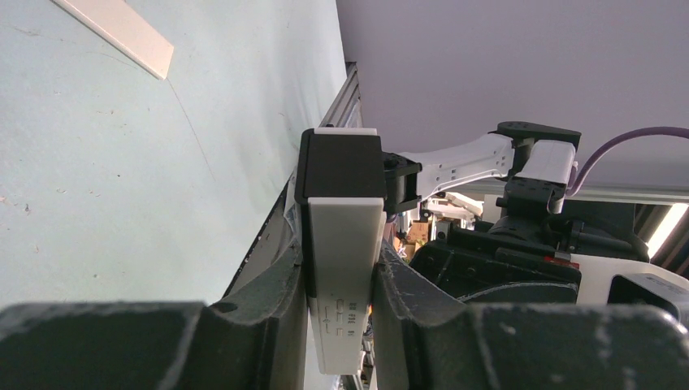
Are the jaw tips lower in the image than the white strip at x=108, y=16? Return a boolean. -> true
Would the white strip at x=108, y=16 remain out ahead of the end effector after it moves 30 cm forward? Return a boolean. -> false
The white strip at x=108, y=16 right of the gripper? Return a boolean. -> false
